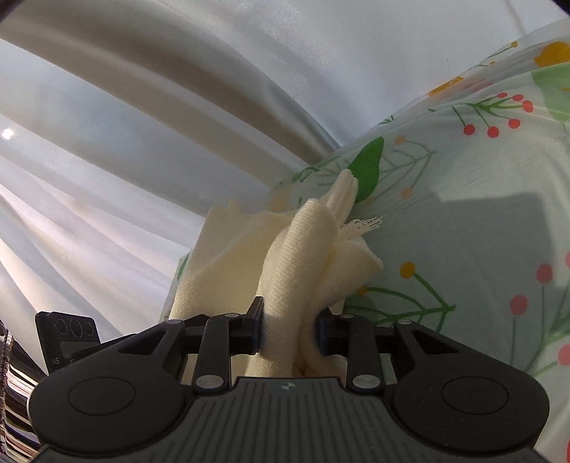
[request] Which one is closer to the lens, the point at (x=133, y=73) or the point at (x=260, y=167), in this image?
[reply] the point at (x=133, y=73)
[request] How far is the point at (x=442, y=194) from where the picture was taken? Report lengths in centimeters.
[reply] 18.4cm
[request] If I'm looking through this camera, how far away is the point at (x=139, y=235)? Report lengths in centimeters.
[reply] 67.6cm
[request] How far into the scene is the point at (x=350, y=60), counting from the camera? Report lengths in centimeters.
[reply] 25.9cm
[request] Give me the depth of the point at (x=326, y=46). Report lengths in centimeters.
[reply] 24.6cm
